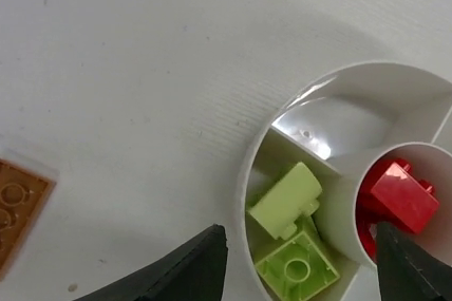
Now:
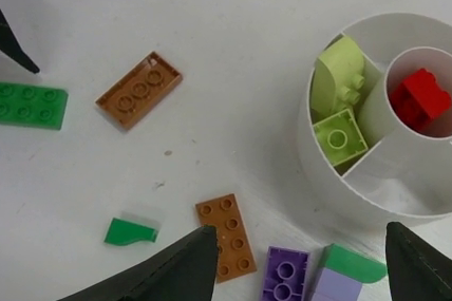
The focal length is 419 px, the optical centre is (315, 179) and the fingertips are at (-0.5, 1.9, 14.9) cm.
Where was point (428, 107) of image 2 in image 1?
[410, 220]
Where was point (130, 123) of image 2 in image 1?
[2, 271]
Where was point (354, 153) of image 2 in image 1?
[323, 285]
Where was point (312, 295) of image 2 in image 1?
out of view
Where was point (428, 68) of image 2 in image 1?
[405, 162]
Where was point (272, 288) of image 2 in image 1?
out of view
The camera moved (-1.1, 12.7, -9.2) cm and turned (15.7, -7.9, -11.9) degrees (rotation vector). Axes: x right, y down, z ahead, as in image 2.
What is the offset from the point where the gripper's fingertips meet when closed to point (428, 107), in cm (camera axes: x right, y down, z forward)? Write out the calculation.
Match in image 1: (410, 220)
Lens distortion: small
Corrected for the turn = (410, 220) rotated by (-15.7, 7.9, 11.9) degrees = (458, 374)
Parallax in y = 374 − 107 = 267 px
Pixels from centre = 374 − 179 = 195 px
Depth = (focal length × move down − pixels from centre × move ahead) / parallax = (419 × 12.7 − 195 × (-9.2)) / 267 = (5321.3 − (-1794)) / 267 = 7115.3 / 267 = 26.6 cm
Right of the camera = (x − centre x) × depth / focal length = (428 − 315) × 26.6 / 419 = 7.2 cm
Down from the camera = (y − centre y) × depth / focal length = (107 − 179) × 26.6 / 419 = -4.6 cm
From the fingertips = (right, down, depth) − fingertips = (7.2, -4.6, 26.6) − (-0.5, 1.9, 14.9) = (7.7, -6.5, 11.7) cm
Is that point where the fingertips would close? no
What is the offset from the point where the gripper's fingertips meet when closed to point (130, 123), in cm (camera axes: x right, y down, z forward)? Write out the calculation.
Match in image 1: (2, 271)
Lens distortion: small
Corrected for the turn = (2, 271) rotated by (-15.7, 7.9, 11.9) degrees = (41, 323)
Parallax in y = 323 − 123 = 200 px
Pixels from centre = 323 − 179 = 144 px
Depth = (focal length × move down − pixels from centre × move ahead) / parallax = (419 × 12.7 − 144 × (-9.2)) / 200 = (5321.3 − (-1324.8)) / 200 = 6646.1 / 200 = 33.2 cm
Right of the camera ≈ -14.8 cm
Down from the camera ≈ -4.5 cm
From the fingertips = (right, down, depth) − fingertips = (-14.8, -4.5, 33.2) − (-0.5, 1.9, 14.9) = (-14.3, -6.4, 18.3) cm
Is that point where the fingertips would close? no
